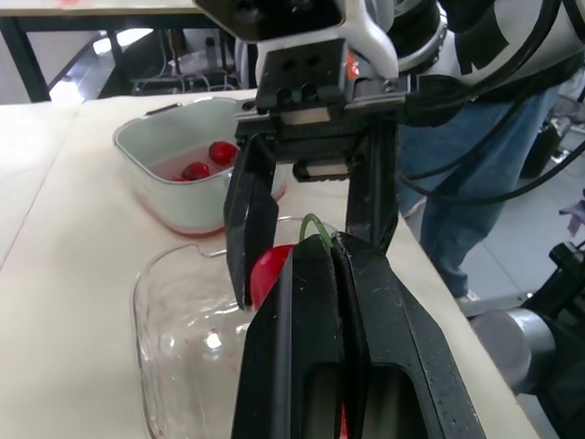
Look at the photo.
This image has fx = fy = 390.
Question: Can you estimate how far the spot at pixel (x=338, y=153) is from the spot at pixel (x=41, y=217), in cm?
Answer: 36.7 centimeters

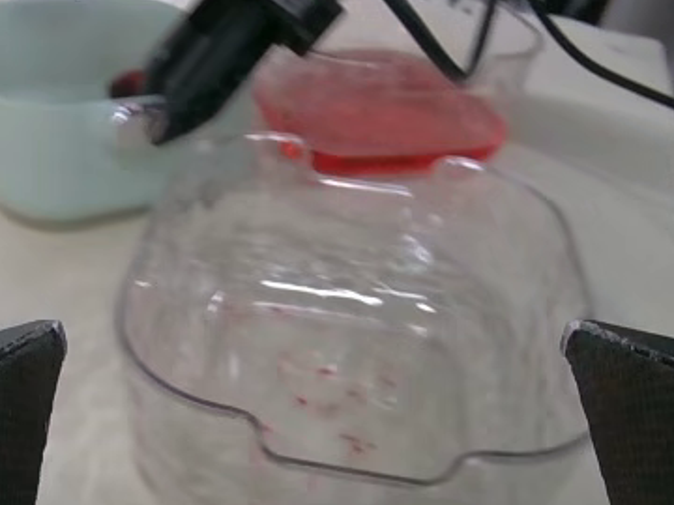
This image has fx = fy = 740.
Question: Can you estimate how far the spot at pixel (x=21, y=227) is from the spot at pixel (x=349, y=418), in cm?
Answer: 18.4 centimeters

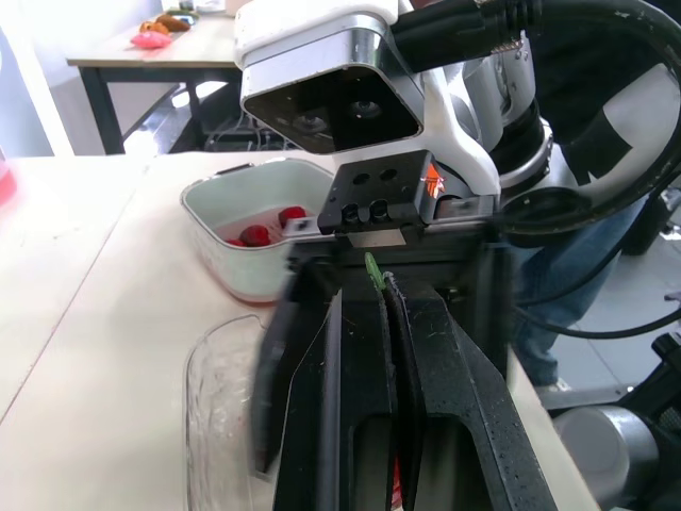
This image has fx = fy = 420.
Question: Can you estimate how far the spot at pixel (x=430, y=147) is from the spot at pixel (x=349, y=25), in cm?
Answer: 5.9 centimeters

